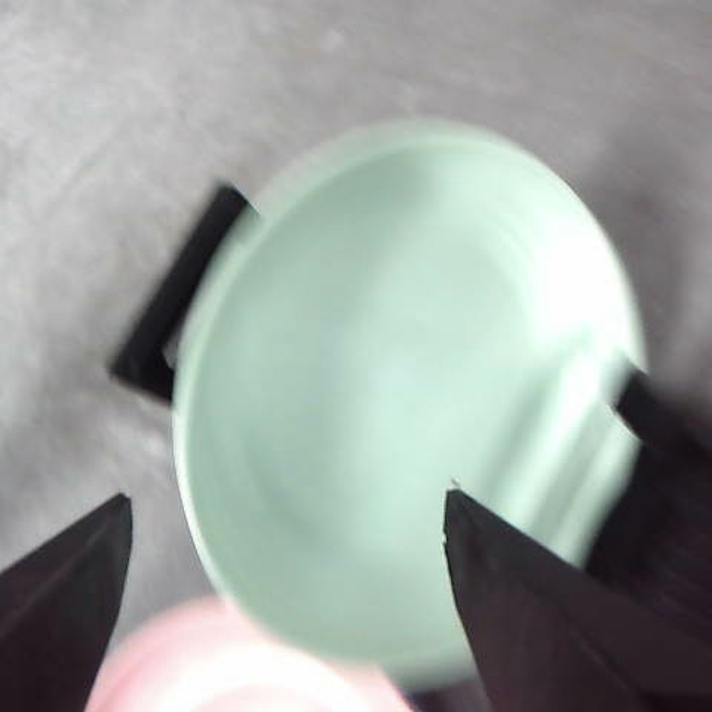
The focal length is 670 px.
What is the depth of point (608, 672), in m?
0.070
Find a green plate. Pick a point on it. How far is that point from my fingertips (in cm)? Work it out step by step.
Where the fingertips would meet: pixel (290, 514), depth ≈ 12.3 cm
Green plate: pixel (407, 386), depth ≈ 27.1 cm
Ahead = object depth - fingertip depth = 27.1 - 12.3 = 14.8 cm
Right of the fingertips ≈ 4.9 cm
Down from the fingertips ≈ -1.6 cm
Straight-line distance = sqrt(ahead^2 + right^2 + down^2) = sqrt(14.8^2 + 4.9^2 + (-1.6)^2) = 15.7 cm
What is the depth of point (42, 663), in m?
0.088
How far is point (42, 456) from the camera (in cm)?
44.7
